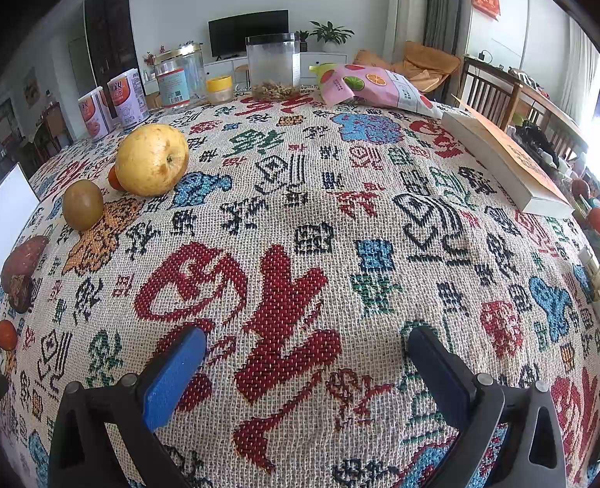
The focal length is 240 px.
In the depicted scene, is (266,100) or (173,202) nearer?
(173,202)

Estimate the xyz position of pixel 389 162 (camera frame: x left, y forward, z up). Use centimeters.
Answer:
(-8.2, 20.4, 7.7)

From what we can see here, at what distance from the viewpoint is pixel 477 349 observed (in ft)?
0.312

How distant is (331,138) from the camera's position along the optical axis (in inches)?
8.97

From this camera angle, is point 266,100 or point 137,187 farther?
point 266,100

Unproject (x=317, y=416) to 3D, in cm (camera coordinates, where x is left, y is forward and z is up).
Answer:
(-0.7, 8.3, -7.4)

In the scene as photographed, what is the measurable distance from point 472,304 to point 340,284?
83 mm

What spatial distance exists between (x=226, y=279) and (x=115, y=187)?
179 mm

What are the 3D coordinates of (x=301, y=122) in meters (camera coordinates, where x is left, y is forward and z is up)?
(-0.001, 0.262, 0.145)

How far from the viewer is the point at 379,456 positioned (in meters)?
0.068

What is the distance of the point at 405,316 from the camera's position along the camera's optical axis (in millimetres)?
112

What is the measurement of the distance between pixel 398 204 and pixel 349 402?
0.118 meters

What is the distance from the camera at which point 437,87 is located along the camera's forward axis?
1.532 metres

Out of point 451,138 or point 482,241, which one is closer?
point 482,241

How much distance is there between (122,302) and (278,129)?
22.9 centimetres

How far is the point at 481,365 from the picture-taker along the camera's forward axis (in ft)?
0.288

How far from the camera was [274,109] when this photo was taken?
11.87 inches

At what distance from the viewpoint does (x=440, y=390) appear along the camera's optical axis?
0.214ft

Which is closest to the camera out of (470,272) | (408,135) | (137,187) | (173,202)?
(470,272)

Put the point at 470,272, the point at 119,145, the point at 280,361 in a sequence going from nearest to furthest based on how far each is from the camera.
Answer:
the point at 280,361 → the point at 470,272 → the point at 119,145

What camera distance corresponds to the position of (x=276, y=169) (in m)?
0.191

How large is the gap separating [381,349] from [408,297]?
34 millimetres

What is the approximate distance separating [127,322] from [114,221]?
108 mm
